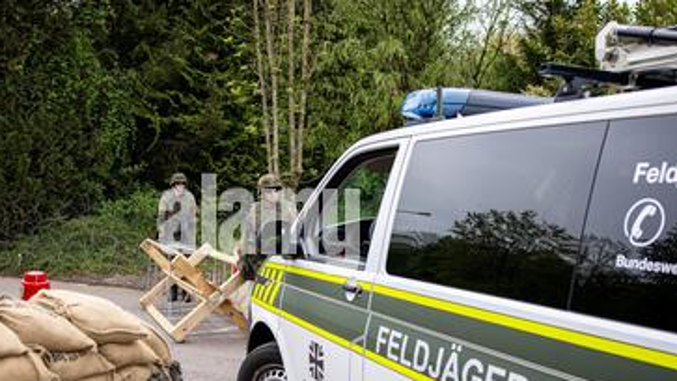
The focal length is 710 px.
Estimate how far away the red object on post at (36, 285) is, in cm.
432.4
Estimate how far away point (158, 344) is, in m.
3.35
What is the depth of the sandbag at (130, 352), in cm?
312.3
